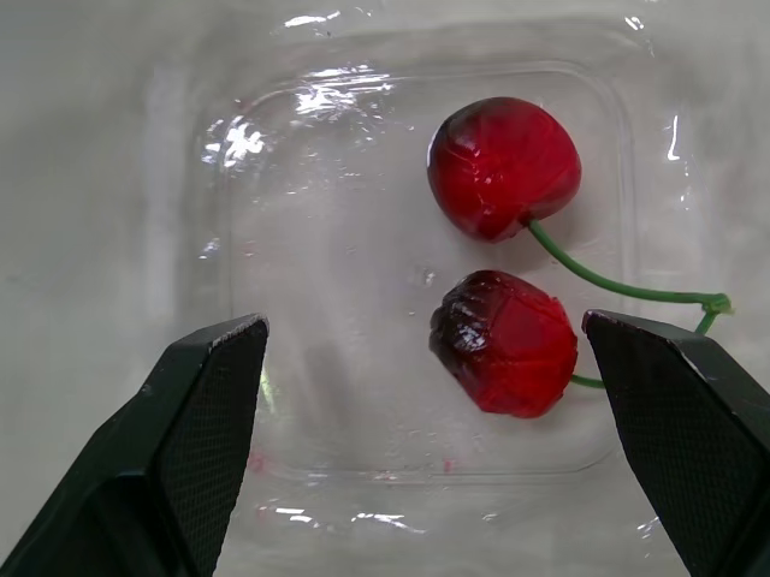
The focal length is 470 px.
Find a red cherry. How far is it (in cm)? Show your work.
Position in the image: (503, 162)
Endpoints: (437, 199), (564, 130)
Size in the image = √((564 - 437)² + (199 - 130)²) = 145 px
True size ≈ 3.2 cm
Distance = focal length × true size / size in the image = 470 × 3.2 / 145 = 10.4 cm
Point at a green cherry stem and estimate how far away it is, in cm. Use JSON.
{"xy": [715, 305], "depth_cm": 10.6}
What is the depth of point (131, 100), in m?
0.121
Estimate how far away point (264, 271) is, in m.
0.119
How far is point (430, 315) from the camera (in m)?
0.115
